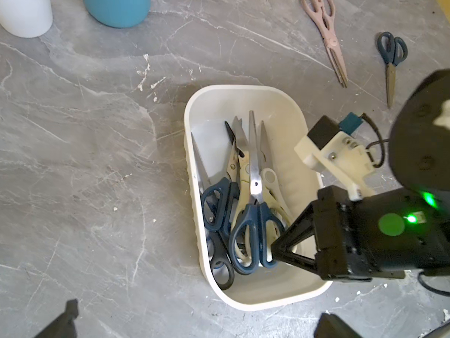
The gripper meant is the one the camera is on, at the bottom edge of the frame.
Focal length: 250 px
The white storage box at x=241, y=89 is located 28.3 centimeters from the end effector's fingertips.
